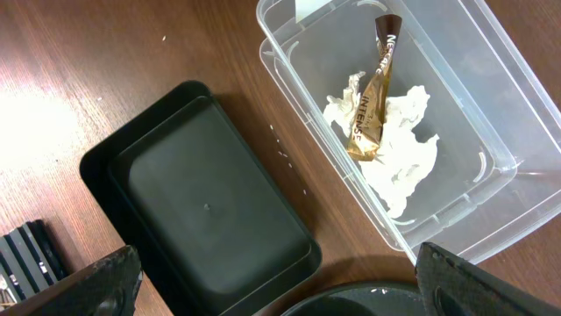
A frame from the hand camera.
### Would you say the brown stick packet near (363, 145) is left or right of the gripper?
That's right.

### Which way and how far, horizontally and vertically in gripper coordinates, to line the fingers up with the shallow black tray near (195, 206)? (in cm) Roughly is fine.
Go 11 cm to the left and 15 cm down.

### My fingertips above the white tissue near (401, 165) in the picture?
No.

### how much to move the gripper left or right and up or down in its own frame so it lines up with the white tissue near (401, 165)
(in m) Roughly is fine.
The sideways and vertical offset from the gripper's axis to the white tissue near (401, 165) is 0.14 m to the right and 0.08 m down.

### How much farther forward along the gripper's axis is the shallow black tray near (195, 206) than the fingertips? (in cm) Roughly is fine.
Something like 23 cm.

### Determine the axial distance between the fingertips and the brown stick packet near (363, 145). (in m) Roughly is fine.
0.24 m ahead.

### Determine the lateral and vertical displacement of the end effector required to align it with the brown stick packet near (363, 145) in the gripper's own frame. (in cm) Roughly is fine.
Aligning the claw with the brown stick packet near (363, 145) in the end effector's frame takes 10 cm to the right and 6 cm down.

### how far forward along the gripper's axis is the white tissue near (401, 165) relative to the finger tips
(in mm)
I'd say 231 mm.

